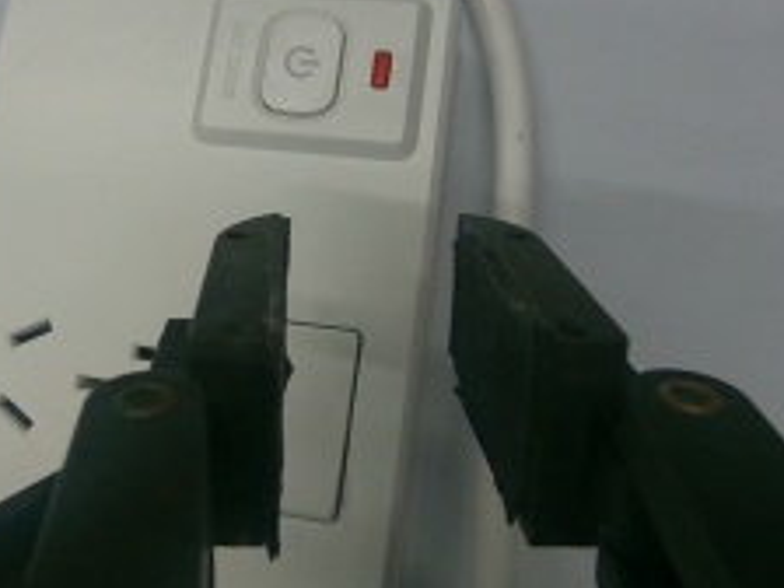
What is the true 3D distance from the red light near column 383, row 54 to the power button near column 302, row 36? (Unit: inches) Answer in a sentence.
As the crow flies, the red light near column 383, row 54 to the power button near column 302, row 36 is 0.6 in.
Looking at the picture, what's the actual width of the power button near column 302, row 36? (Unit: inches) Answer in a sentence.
Edge to edge, the power button near column 302, row 36 spans 0.5 in.
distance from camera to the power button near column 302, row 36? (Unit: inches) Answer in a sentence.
The power button near column 302, row 36 has a depth from the camera of 5.1 in.
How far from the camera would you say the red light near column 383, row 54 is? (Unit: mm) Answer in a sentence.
The red light near column 383, row 54 appears at a camera distance of 127 mm.
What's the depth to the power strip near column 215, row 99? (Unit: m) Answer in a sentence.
Looking through the camera, the power strip near column 215, row 99 is about 0.131 m away.
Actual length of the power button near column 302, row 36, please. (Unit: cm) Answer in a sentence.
End to end, the power button near column 302, row 36 spans about 1.8 cm.
